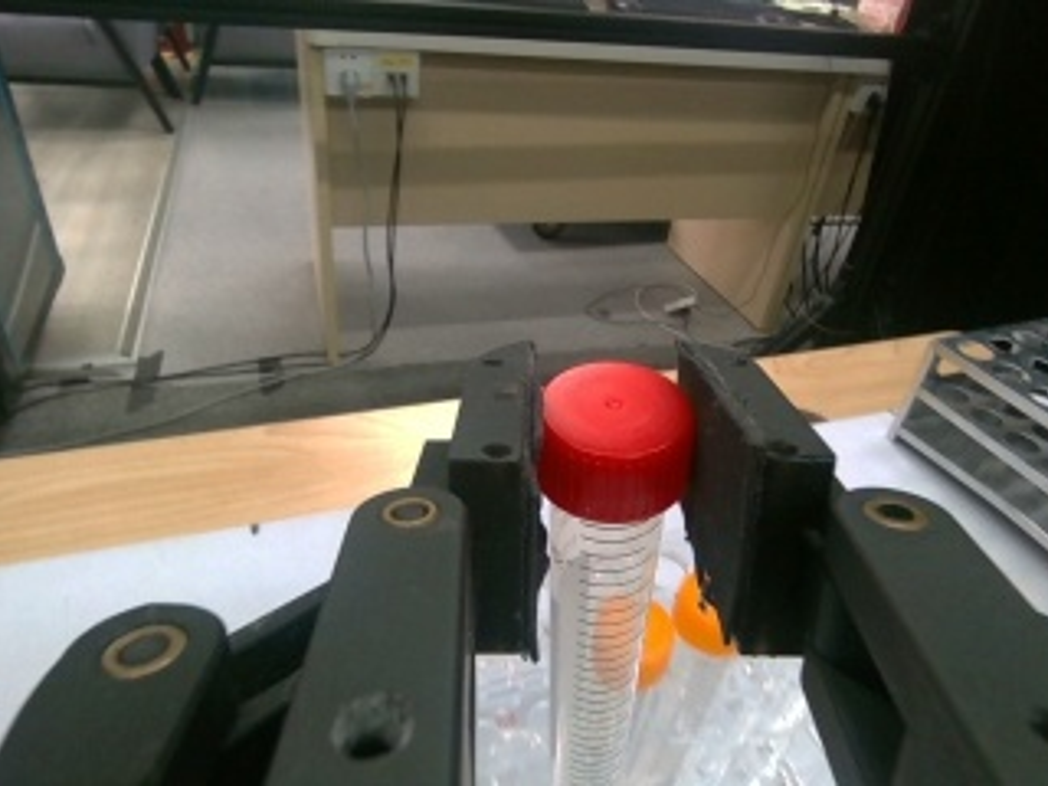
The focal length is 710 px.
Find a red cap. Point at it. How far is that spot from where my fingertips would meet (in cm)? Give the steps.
Where the fingertips would meet: at (596, 405), depth ≈ 11.2 cm
Red cap: at (617, 414), depth ≈ 9.8 cm
Forward = object depth − fingertip depth = 9.8 − 11.2 = -1.4 cm
Right of the fingertips ≈ 0.2 cm
Down from the fingertips ≈ 0.1 cm
Distance = √(forward² + right² + down²) = √((-1.4)² + 0.2² + 0.1²) = 1.4 cm
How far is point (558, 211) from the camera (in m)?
1.595
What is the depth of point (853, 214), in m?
1.748
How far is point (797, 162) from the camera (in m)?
1.675
